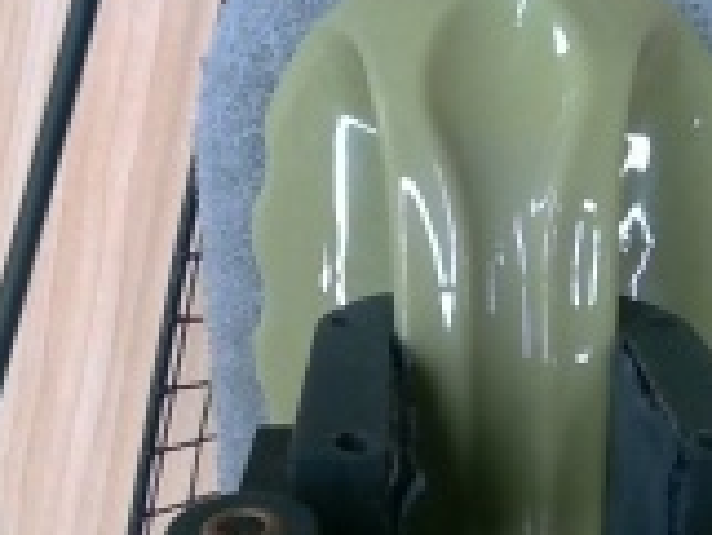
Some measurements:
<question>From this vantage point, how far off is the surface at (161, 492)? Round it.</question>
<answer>29 cm</answer>
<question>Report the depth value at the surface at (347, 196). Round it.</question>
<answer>11 cm</answer>
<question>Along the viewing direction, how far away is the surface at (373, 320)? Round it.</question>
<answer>10 cm</answer>
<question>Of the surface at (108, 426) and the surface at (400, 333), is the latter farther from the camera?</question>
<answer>no</answer>
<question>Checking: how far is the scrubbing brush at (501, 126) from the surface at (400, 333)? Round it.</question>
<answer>2 cm</answer>
